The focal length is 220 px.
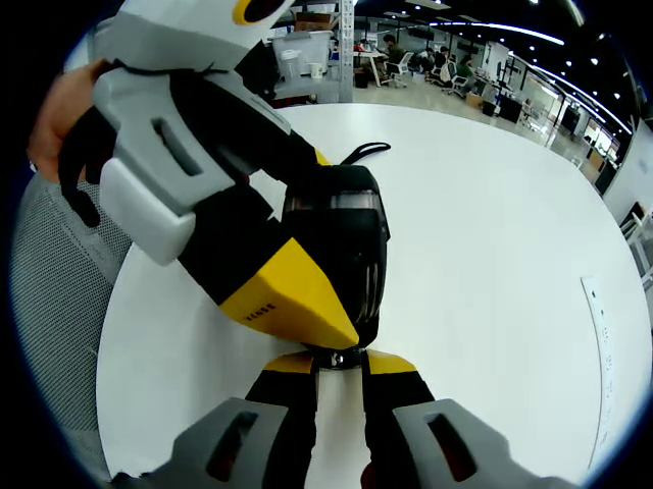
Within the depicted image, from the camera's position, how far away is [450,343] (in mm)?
125

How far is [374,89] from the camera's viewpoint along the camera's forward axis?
331.9 centimetres

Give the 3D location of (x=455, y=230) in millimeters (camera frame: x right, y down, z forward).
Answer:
(113, -18, 181)

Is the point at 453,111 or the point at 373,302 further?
the point at 453,111

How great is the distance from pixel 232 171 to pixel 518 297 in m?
0.220

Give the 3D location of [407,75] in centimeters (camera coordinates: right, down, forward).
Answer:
(183.3, -443.3, 394.1)

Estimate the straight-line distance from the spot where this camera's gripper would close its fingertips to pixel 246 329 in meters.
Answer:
0.067

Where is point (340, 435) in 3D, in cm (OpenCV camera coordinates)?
(0.3, 11.1, 9.4)

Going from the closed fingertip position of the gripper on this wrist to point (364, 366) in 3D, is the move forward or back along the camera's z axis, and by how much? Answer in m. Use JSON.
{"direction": "back", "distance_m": 0.034}

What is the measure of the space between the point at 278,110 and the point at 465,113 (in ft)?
13.182

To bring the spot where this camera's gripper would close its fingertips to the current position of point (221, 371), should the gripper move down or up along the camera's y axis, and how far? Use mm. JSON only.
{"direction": "down", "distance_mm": 21}

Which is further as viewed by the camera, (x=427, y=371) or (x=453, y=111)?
(x=453, y=111)

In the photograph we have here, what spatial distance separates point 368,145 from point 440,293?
205 millimetres

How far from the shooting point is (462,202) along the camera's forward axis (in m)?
0.204

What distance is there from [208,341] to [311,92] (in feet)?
3.105

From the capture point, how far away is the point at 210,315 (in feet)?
0.458

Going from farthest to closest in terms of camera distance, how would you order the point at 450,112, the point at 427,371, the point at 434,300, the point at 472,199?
the point at 450,112
the point at 472,199
the point at 434,300
the point at 427,371

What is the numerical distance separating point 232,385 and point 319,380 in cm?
6.0

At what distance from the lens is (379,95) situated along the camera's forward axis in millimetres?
3041

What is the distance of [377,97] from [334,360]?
3.967m

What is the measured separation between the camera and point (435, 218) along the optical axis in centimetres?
19.0

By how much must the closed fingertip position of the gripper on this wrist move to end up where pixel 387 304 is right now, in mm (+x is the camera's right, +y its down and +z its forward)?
(32, -24, 19)

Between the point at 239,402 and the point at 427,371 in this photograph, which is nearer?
the point at 239,402

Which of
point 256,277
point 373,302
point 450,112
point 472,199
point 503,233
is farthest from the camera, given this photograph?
point 450,112

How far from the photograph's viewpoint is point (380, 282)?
0.271ft

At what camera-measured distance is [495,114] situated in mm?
2912

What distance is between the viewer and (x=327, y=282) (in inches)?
2.66
